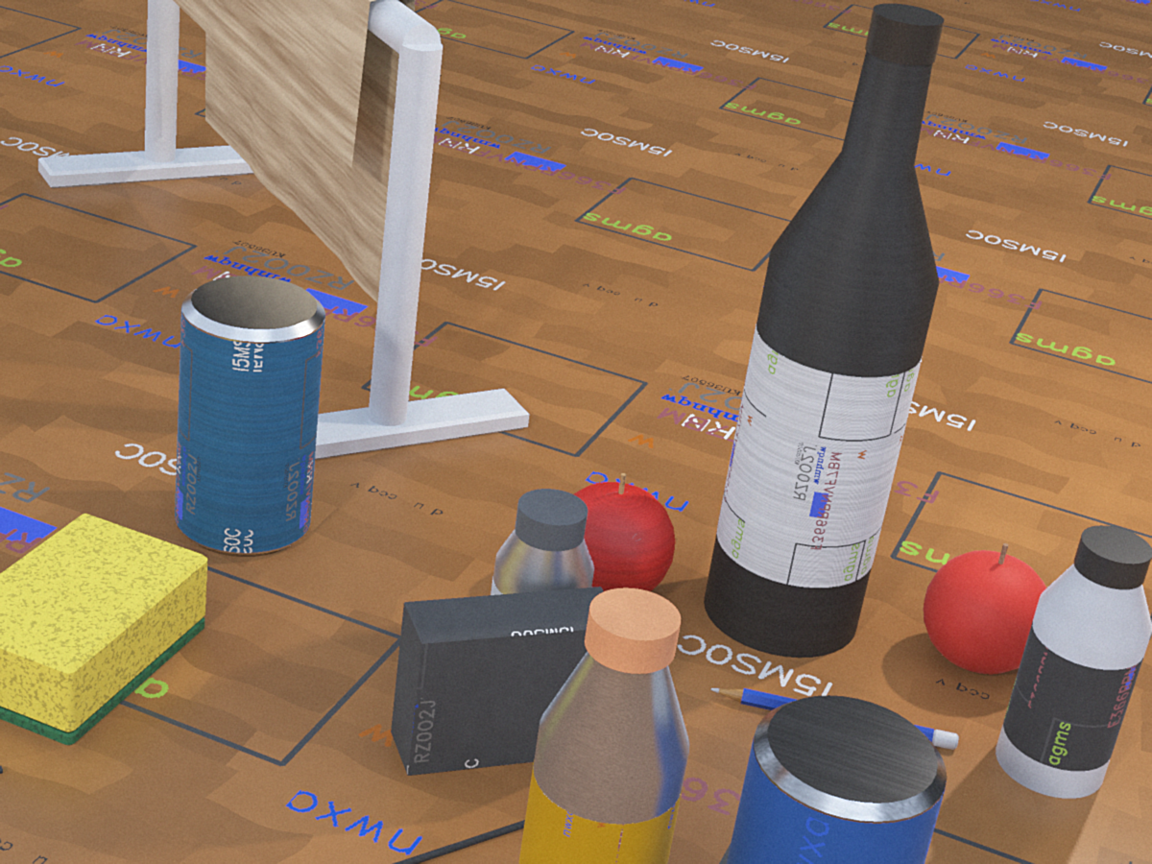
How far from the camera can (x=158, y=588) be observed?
32.26 inches

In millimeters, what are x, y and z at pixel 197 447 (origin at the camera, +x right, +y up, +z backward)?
(-177, -7, -894)

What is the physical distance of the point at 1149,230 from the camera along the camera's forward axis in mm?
1482

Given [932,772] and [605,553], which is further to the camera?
[605,553]

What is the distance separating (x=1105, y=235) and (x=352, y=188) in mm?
656

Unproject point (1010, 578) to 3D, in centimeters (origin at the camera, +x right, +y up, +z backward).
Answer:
(20.2, -6.8, -88.8)

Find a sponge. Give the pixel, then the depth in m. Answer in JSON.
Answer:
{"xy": [92, 623], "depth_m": 0.791}

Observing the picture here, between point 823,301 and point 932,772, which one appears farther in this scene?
point 823,301

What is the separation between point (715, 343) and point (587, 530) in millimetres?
332

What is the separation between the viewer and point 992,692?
90.0 cm

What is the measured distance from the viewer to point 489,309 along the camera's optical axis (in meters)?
1.202

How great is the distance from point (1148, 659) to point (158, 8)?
0.754 metres

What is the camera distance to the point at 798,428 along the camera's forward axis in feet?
2.788

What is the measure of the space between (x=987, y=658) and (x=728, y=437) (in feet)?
0.824

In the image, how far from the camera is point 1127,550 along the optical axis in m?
0.798

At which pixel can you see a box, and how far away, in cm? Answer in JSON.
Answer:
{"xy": [483, 675], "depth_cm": 77.7}

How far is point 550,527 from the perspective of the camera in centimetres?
80.0

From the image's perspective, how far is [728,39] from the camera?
5.882 feet

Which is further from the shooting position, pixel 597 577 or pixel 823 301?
pixel 597 577
